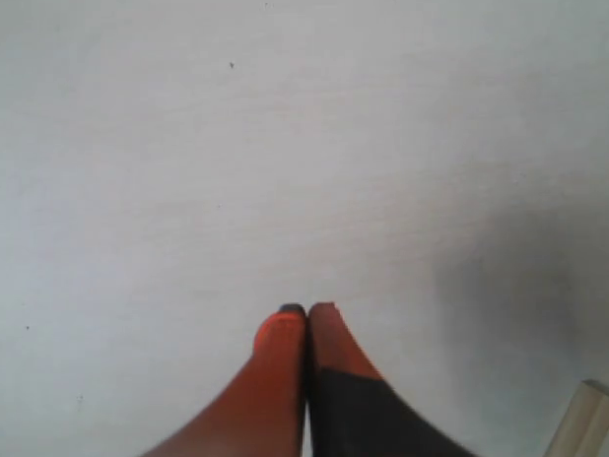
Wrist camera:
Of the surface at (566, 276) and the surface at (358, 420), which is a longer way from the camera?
surface at (566, 276)

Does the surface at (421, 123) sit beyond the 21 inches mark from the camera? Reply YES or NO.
NO.

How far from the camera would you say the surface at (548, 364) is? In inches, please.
9.3

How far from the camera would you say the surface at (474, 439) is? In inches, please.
9.3

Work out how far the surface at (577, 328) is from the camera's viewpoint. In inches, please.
9.3

